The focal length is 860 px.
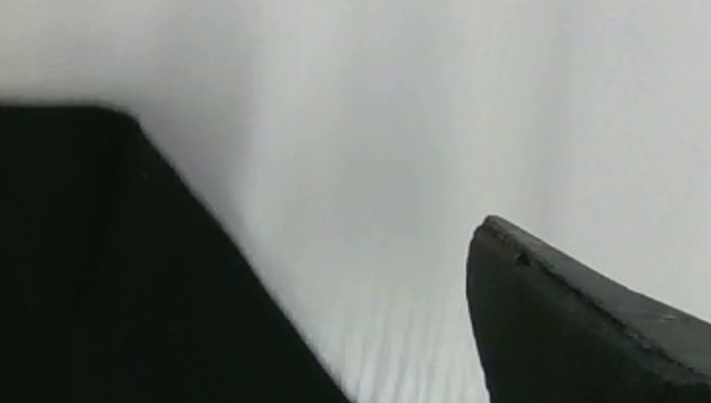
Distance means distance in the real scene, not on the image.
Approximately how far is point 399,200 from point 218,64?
6.1 cm

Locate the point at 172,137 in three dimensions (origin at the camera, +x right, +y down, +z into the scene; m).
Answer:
(-0.048, -0.017, 0.217)

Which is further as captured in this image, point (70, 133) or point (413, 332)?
point (413, 332)

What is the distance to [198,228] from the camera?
0.21 metres

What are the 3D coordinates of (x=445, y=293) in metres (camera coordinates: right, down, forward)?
(0.023, 0.024, 0.239)

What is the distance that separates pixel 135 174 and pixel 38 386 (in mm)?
56

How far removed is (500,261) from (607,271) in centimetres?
12.7

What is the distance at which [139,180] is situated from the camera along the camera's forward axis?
0.21 metres

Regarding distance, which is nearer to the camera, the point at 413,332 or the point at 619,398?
the point at 619,398

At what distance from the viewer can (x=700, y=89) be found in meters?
0.26

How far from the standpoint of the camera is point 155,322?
207mm

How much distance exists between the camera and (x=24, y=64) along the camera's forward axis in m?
0.20

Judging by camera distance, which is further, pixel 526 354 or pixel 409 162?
pixel 409 162

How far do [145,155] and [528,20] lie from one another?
11.5 cm

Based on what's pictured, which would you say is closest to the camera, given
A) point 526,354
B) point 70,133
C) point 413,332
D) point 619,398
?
point 619,398

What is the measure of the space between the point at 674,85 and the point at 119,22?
0.16 meters

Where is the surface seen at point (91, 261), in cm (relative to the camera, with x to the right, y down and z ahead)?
(-6.4, 1.5, 20.3)

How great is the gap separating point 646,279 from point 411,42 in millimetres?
94

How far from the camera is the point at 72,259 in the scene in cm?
20.1

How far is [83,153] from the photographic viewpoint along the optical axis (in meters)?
0.20

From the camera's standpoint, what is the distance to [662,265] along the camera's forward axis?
25.9cm

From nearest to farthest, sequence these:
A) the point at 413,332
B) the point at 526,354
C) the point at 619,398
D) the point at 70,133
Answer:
1. the point at 619,398
2. the point at 526,354
3. the point at 70,133
4. the point at 413,332

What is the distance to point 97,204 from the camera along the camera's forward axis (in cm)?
20.4
